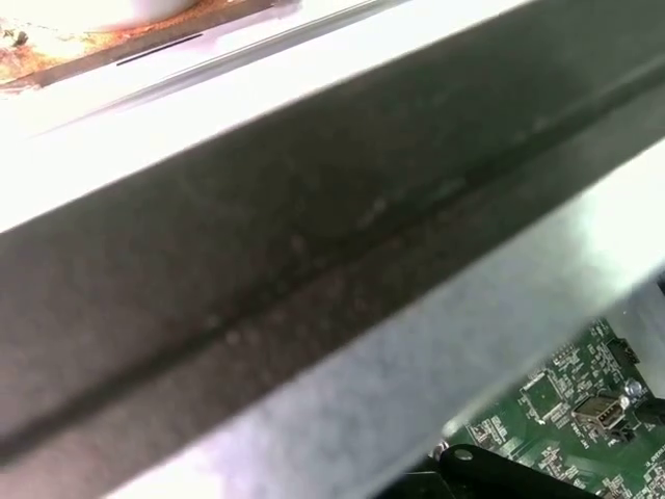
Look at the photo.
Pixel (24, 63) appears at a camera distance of 7.0 in.
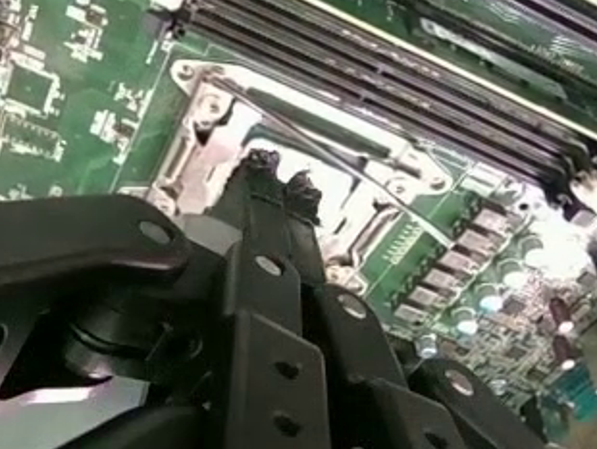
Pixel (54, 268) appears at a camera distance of 3.7 in.
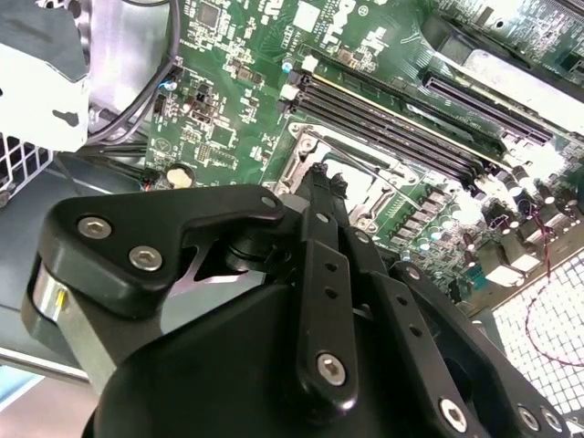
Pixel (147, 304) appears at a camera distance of 2.8 in.
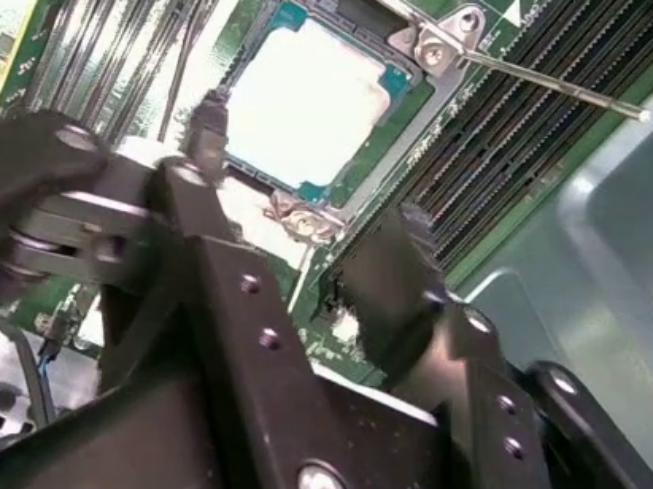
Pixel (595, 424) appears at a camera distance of 4.3 in.
